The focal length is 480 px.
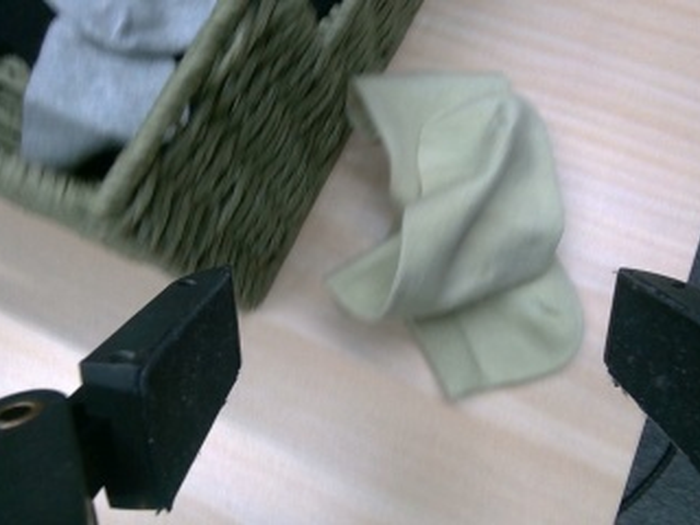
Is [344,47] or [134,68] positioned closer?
[344,47]

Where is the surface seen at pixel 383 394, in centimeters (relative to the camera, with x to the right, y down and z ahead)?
(1.5, 5.7, 20.5)

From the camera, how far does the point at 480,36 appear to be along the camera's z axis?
241 mm

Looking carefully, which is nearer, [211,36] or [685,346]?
[685,346]

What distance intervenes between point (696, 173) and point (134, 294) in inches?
10.58

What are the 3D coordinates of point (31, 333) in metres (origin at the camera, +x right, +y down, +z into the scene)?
(-0.149, 0.033, 0.231)

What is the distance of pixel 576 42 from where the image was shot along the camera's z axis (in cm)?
23.3

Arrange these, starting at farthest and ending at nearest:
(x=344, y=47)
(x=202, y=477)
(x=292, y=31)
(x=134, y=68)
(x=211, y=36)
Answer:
(x=134, y=68), (x=202, y=477), (x=344, y=47), (x=292, y=31), (x=211, y=36)

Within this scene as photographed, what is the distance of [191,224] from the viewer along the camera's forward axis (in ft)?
0.461

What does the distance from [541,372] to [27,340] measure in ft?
0.769

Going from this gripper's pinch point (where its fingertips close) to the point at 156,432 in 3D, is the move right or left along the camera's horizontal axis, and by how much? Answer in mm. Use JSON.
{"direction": "left", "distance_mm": 43}

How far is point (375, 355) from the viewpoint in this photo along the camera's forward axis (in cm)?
20.9

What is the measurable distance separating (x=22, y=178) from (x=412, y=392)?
0.156 meters

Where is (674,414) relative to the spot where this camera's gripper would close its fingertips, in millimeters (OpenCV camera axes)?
(37, 18, -38)

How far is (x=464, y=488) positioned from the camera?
0.192 metres

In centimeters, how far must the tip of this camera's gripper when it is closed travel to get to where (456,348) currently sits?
10.1

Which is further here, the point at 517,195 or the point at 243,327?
the point at 243,327

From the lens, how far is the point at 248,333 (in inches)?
8.60

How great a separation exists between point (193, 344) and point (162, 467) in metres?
0.018

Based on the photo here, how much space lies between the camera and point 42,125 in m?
0.227

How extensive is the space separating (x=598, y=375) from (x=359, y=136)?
0.506 ft

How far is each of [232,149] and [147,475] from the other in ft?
0.326

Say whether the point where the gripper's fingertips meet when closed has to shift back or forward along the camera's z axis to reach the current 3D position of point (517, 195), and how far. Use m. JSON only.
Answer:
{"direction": "forward", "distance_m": 0.077}

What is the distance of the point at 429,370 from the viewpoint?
8.07 inches

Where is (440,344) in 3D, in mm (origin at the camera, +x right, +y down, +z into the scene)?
(40, 36, 204)

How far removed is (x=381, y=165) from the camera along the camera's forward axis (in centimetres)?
23.0

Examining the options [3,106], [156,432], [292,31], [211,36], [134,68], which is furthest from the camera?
[3,106]
